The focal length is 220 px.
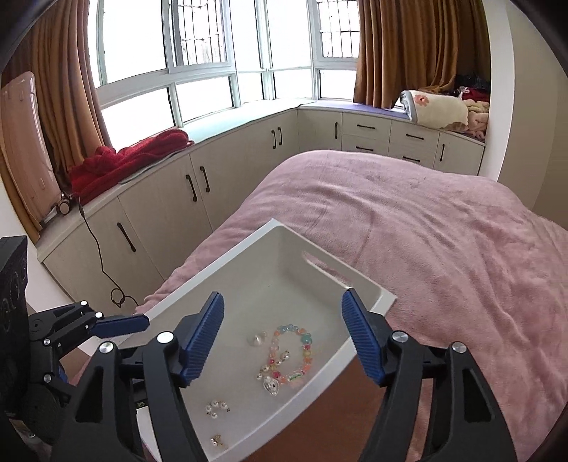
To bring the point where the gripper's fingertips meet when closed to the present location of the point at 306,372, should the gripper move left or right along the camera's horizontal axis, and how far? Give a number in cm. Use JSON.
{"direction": "right", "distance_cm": 2.7}

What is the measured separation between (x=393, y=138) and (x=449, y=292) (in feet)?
4.432

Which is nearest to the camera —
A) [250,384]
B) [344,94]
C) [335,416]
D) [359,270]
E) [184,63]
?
[335,416]

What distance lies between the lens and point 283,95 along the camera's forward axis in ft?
6.689

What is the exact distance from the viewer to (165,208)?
2.508ft

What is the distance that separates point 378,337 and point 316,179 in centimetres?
51.3

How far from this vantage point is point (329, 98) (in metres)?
1.828

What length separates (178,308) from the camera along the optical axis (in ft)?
0.716

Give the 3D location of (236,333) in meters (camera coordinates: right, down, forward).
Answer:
(-0.067, 0.137, 0.283)

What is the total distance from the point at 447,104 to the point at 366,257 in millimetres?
1387

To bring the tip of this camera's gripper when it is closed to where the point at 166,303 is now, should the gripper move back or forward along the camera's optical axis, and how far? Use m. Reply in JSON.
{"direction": "forward", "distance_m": 0.081}

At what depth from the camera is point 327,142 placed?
1531 millimetres

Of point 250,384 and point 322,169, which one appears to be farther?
point 322,169

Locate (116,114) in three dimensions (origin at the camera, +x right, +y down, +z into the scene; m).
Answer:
(-1.012, -0.735, 0.872)

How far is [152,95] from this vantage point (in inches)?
40.67

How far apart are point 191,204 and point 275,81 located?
192.6cm

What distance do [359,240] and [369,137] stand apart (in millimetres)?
1287

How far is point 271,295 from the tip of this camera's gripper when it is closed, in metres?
0.204

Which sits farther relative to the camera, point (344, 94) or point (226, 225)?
point (344, 94)

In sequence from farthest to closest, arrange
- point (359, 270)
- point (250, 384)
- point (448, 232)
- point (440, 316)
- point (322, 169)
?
1. point (322, 169)
2. point (448, 232)
3. point (359, 270)
4. point (440, 316)
5. point (250, 384)

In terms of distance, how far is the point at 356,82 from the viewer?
149.5 centimetres

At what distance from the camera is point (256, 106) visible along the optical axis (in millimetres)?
1633

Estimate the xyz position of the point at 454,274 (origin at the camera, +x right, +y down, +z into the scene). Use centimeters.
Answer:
(30.6, 6.8, 30.1)

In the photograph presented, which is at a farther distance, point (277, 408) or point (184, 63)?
point (184, 63)

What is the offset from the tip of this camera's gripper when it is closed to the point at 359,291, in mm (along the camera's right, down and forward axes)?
(85, 26, 103)

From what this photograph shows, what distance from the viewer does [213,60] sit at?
4.241ft

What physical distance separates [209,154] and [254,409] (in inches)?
37.35
